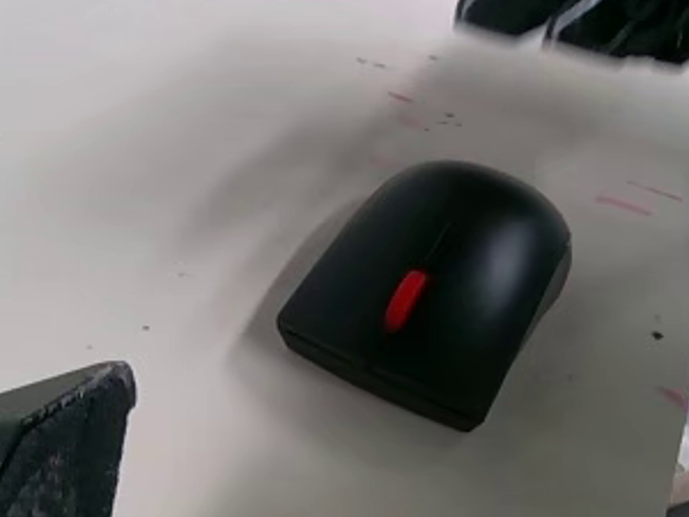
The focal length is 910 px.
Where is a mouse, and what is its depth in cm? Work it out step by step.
Location: (421, 306)
Opposite edges: (343, 228), (527, 337)
Size in pixels = √((527 - 343)² + (337 - 228)²) = 214 px
Real size ≈ 5.7 cm
Depth = focal length · real size / size in pixels = 910 · 5.7 / 214 = 24.2 cm
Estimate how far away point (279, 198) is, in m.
0.291
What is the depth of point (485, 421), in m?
0.232
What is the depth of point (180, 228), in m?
0.268
